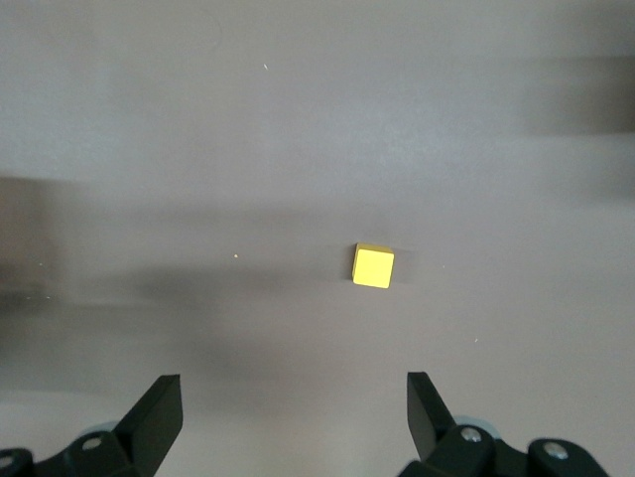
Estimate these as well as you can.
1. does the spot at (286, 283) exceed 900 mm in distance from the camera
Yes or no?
No.
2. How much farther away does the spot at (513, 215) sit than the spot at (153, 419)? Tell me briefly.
Roughly 433 mm.
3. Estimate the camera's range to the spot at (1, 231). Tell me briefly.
591 mm or so.
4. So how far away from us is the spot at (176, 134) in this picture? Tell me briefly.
Depth: 556 mm.
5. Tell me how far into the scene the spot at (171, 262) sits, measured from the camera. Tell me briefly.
About 590 mm.
